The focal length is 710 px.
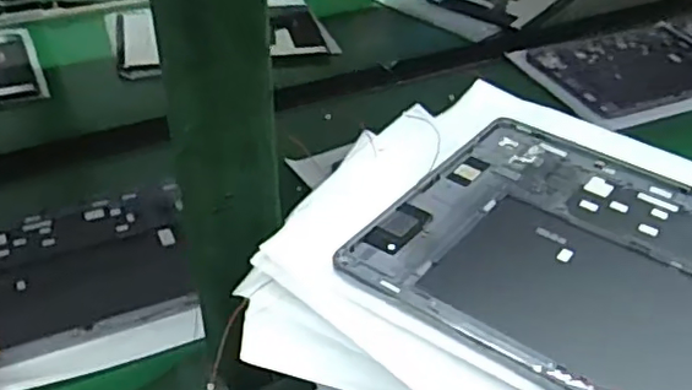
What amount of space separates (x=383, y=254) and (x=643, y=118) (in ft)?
1.987

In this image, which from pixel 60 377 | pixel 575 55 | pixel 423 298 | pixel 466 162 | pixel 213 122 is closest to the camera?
pixel 423 298

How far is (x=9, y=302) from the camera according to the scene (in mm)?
582

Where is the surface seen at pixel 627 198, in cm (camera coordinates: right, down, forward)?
(15.8, 0.1, 38.5)

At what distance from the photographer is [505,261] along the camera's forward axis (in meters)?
0.350

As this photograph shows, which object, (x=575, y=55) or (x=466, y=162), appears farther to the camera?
(x=575, y=55)

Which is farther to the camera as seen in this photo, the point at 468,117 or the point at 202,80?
the point at 468,117

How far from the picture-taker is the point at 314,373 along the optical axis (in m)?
0.367

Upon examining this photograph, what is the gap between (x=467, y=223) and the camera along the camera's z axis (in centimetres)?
37.1

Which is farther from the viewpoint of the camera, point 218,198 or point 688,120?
point 688,120

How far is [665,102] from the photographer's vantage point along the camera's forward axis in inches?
34.11

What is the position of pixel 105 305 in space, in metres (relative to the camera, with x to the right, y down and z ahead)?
(-0.187, 0.088, 0.580)

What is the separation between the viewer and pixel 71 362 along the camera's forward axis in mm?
531

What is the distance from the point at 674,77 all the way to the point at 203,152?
0.754m

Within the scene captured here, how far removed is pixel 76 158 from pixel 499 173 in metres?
0.561

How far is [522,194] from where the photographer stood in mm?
389

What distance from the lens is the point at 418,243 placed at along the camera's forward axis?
359mm

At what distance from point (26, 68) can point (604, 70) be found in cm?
71.2

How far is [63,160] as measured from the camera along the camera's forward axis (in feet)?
2.686

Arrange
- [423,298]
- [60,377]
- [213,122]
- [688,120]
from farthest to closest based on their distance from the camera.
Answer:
[688,120], [60,377], [213,122], [423,298]

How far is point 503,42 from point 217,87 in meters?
0.741

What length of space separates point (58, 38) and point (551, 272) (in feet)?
2.849

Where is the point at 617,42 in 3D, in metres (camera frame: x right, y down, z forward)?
(0.391, -0.219, 1.001)
